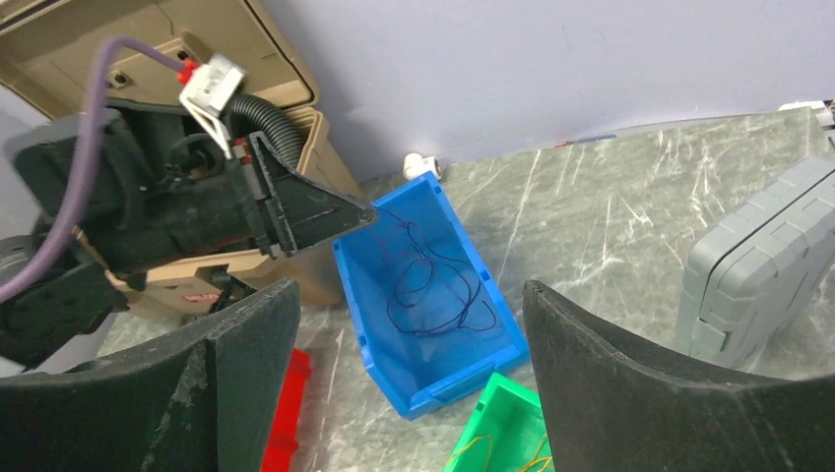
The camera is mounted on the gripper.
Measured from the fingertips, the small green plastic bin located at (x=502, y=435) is 14 in away.
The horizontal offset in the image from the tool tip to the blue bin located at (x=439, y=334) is 1 in right.
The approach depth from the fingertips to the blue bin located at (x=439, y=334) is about 6 in.
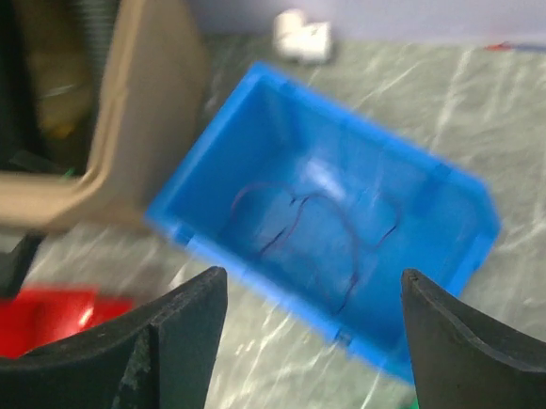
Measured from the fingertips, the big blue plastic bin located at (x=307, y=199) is 10 in away.
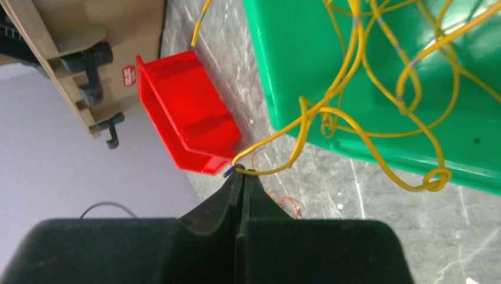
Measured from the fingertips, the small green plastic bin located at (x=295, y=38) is 3 in away.
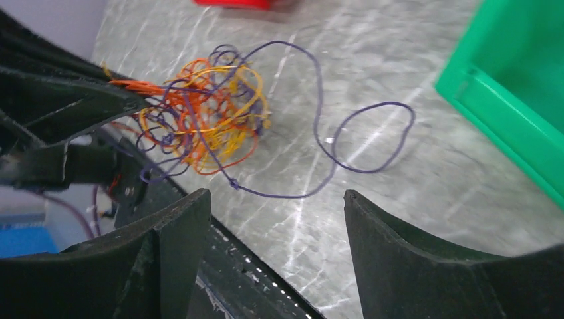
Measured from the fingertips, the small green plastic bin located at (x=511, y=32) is 6 in away.
